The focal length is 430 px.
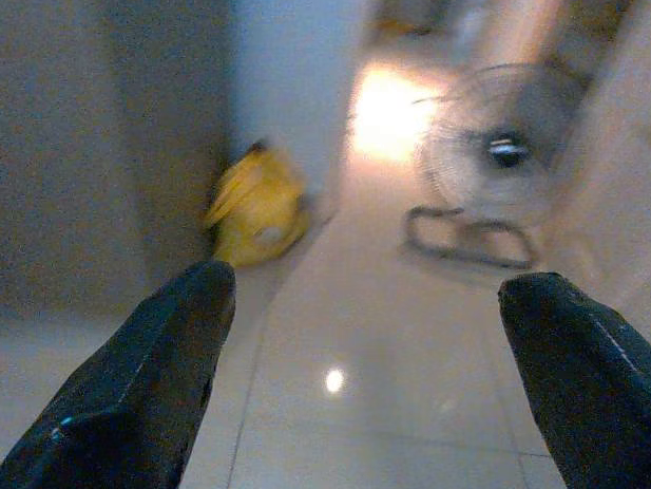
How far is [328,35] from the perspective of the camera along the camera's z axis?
99.1cm

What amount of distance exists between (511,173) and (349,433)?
78.7 cm

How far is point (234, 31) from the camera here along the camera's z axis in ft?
3.253

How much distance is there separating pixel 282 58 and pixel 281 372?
0.723 metres

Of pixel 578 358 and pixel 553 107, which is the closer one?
pixel 578 358

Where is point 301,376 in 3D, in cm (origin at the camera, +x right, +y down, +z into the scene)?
(-5.1, 28.0, 92.1)

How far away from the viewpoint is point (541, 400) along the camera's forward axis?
0.283 feet

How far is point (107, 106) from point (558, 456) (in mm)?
576

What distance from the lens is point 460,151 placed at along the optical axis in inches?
46.40

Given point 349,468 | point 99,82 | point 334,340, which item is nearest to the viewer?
point 99,82

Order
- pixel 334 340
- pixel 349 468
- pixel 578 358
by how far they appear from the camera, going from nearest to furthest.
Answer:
pixel 578 358 < pixel 349 468 < pixel 334 340

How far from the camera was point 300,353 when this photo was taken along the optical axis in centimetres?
95.9

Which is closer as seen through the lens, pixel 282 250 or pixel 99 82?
pixel 99 82

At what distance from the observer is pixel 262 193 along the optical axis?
1.011 m

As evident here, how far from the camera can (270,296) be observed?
1.065 m

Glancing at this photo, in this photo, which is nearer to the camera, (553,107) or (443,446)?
(443,446)

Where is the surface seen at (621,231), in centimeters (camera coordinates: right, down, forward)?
(69.7, -3.0, 100.0)

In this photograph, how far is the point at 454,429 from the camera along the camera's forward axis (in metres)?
0.884

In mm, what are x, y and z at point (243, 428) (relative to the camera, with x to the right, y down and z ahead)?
(-158, 352, 831)

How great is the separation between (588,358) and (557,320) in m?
0.011

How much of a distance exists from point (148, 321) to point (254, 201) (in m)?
0.952

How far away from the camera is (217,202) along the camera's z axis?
40.22 inches

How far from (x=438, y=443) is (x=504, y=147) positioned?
740 mm
